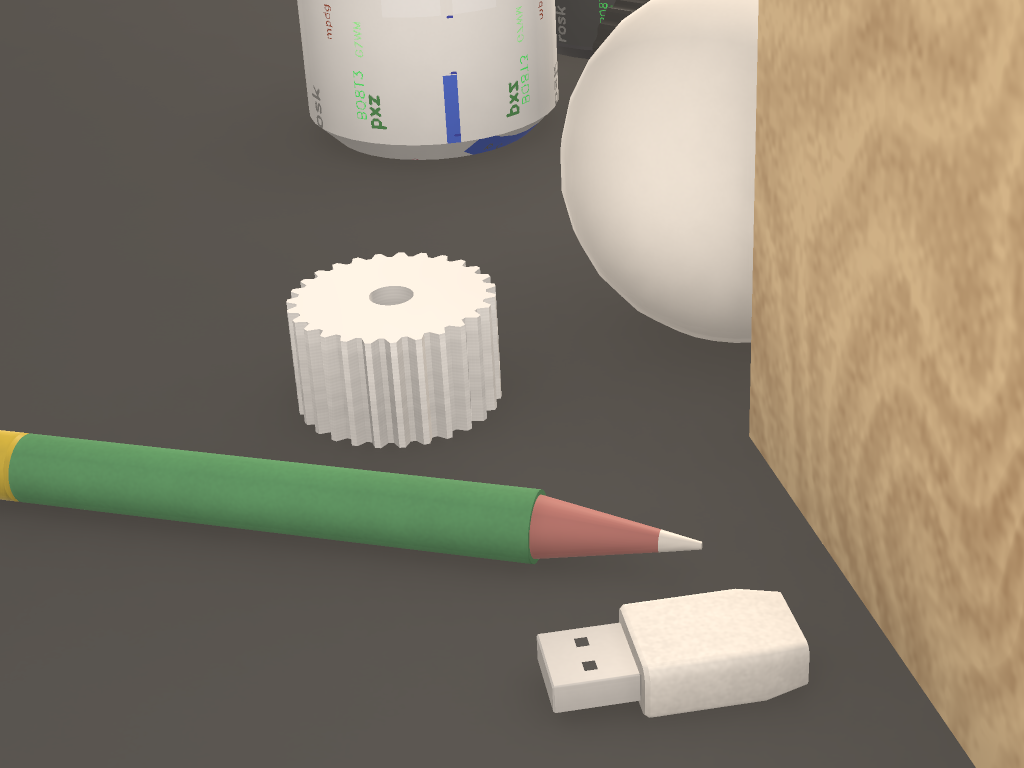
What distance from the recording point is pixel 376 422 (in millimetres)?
291

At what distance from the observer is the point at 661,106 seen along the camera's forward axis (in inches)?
11.18

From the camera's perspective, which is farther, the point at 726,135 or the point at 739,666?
the point at 726,135

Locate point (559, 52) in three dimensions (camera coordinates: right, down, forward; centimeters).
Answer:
(1.3, -9.3, 47.9)

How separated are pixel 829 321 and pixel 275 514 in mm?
89

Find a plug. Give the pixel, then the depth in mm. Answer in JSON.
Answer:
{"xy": [679, 655], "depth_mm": 225}

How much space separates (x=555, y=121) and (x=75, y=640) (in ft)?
0.735

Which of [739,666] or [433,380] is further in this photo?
[433,380]

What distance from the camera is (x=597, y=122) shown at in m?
0.294

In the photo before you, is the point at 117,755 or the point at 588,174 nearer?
the point at 117,755

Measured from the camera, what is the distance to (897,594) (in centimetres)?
23.4

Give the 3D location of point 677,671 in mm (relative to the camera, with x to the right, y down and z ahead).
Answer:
(22, 38, 223)

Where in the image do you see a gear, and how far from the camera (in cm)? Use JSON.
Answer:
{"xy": [395, 349], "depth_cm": 28.4}

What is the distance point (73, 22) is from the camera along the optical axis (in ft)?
1.747

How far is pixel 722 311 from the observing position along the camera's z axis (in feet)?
0.970

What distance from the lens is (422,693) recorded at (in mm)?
234

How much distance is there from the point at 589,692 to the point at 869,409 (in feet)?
0.179

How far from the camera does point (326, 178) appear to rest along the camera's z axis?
40.5cm

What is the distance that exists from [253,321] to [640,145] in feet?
0.309
